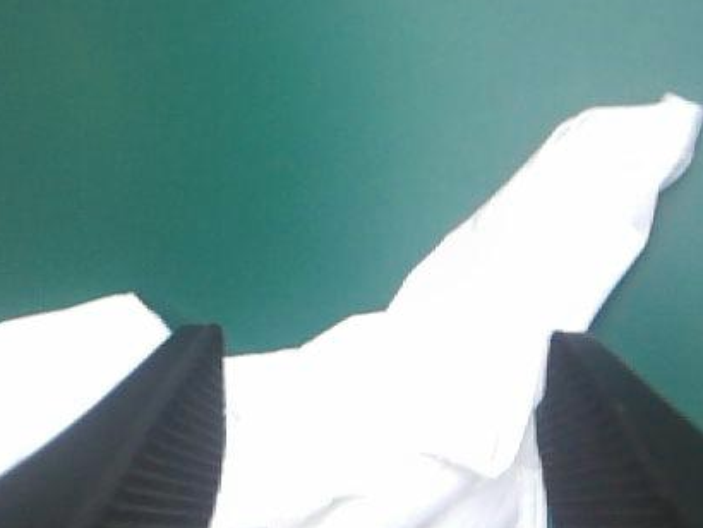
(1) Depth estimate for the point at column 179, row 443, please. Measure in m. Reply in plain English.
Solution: I'd estimate 0.102m.
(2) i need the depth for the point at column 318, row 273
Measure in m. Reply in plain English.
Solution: Around 0.347m.
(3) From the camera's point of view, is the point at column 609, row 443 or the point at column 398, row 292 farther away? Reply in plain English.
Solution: I think the point at column 398, row 292.
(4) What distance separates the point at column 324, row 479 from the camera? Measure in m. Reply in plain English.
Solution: I'd estimate 0.340m.
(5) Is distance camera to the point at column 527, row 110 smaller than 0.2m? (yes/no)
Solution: no
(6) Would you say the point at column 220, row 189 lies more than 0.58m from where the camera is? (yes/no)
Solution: no
